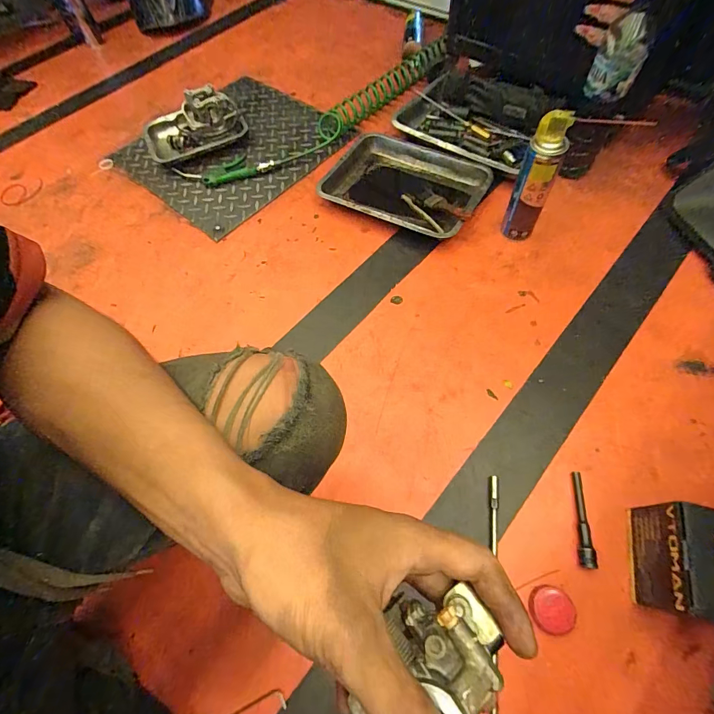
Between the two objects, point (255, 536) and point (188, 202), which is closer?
point (255, 536)

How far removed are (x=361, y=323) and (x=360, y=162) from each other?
0.522 metres

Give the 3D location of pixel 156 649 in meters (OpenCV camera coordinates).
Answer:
(-0.274, 0.401, 0.513)

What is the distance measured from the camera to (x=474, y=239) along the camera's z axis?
2.682 ft

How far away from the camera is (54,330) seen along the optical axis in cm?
23.3

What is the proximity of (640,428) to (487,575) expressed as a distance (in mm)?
584

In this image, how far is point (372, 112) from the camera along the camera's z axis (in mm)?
1075

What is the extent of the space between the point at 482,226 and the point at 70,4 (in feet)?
6.325

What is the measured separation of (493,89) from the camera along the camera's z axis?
0.984 metres

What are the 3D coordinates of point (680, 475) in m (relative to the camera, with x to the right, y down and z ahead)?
(0.500, 0.182, 0.569)

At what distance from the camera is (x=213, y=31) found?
1576 millimetres

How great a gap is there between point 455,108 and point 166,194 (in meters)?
0.828

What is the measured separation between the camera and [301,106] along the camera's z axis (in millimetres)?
1101

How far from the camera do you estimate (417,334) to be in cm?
71.4

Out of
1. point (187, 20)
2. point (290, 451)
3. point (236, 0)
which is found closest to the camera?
point (290, 451)

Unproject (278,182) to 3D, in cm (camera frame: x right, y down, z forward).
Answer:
(-20.0, -44.7, 94.6)

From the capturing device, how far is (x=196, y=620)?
536 millimetres

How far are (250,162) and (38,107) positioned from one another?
110.4cm

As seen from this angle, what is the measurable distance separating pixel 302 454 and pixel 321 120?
1096mm

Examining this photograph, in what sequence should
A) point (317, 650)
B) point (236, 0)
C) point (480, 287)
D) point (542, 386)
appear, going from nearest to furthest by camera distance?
point (317, 650), point (542, 386), point (480, 287), point (236, 0)

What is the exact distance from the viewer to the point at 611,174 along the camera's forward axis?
90.4cm

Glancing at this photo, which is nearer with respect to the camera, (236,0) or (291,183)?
(291,183)

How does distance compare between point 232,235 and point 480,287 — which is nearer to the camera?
point 480,287
